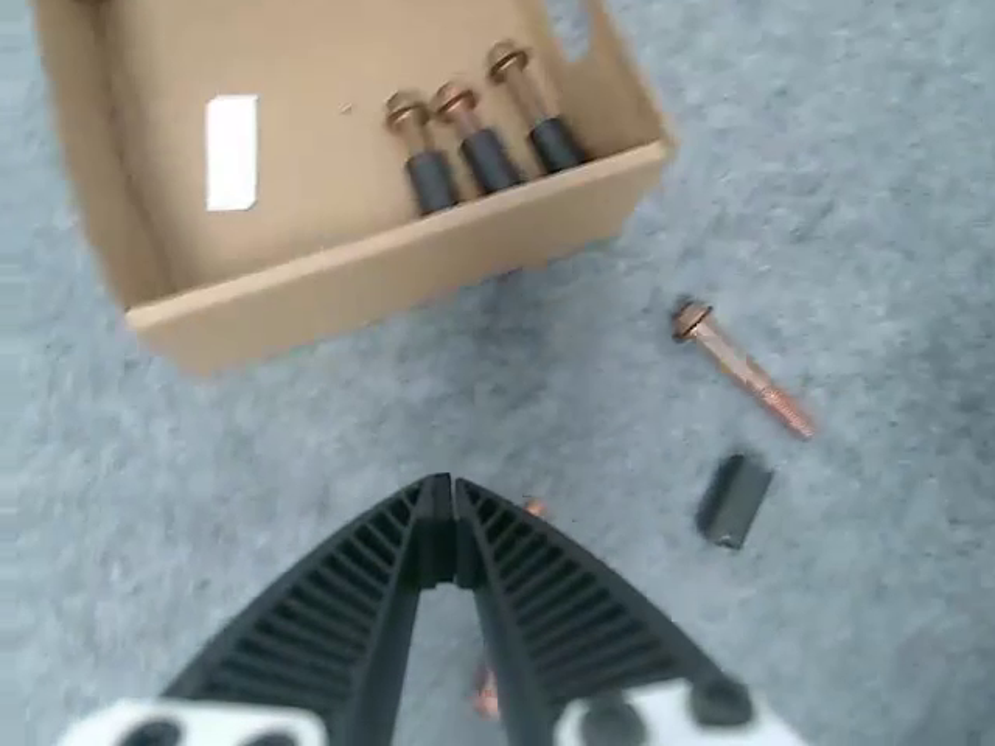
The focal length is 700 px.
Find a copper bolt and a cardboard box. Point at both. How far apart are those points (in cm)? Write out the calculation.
Copper bolt: at (695, 325), depth ≈ 28.7 cm
Cardboard box: at (333, 252), depth ≈ 22.2 cm
Gap across the image ≈ 13.4 cm
Depth gap = 28.7 − 22.2 = 6.5 cm
Distance = √(gap across the image² + depth gap²) = √(13.4² + 6.5²) = 14.9 cm
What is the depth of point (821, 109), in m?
0.333
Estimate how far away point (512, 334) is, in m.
0.293
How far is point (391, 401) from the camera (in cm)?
28.1
